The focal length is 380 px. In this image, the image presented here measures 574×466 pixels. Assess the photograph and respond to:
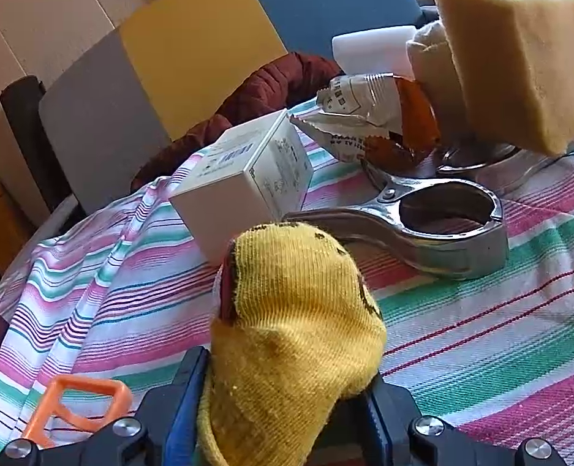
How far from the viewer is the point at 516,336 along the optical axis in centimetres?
10.1

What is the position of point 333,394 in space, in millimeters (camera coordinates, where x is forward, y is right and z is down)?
(83, 11, 38)

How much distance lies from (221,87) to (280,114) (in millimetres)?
735

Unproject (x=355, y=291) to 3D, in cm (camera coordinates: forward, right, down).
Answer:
(9.8, 1.8, 1.5)

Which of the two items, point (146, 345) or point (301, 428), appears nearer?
point (301, 428)

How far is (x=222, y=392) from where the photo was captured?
0.287 ft

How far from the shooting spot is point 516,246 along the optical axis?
131 mm

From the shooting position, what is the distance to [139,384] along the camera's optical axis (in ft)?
0.524

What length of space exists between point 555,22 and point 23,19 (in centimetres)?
155.4

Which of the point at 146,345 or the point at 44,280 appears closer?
the point at 146,345

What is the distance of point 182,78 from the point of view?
894mm

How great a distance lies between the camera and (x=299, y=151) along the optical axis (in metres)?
0.246

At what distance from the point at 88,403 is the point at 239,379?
13.2 cm

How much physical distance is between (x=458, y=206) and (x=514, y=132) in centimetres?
4.3

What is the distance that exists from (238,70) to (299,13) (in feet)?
0.698

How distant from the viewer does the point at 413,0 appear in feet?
2.633

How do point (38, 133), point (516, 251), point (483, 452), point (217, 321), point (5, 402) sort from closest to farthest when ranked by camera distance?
point (483, 452), point (217, 321), point (516, 251), point (5, 402), point (38, 133)

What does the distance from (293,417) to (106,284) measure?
25.9cm

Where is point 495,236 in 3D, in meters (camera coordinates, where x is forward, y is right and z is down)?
(0.119, 0.074, 0.000)

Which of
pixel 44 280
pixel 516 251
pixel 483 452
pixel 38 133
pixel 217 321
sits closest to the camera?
pixel 483 452

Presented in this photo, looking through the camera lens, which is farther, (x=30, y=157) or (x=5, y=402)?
(x=30, y=157)

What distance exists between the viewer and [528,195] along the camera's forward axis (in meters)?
0.149

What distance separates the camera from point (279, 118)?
0.231 meters
